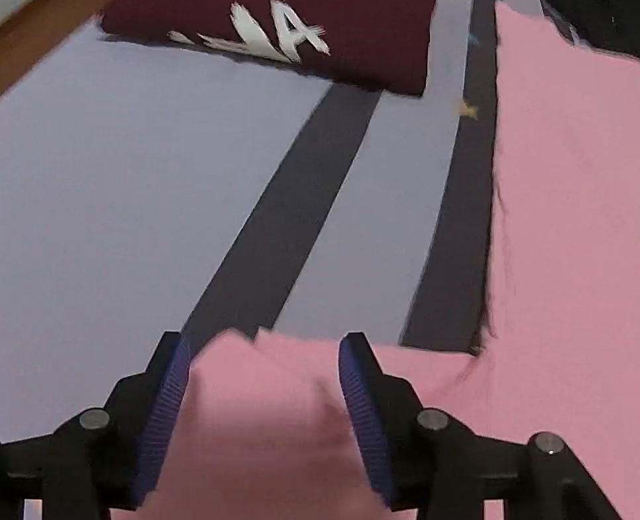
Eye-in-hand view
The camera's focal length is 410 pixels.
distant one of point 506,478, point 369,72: Point 369,72.
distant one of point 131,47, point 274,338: Point 131,47.
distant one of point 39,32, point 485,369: Point 39,32.
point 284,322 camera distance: 199 millimeters.
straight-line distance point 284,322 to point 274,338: 11 millimeters.
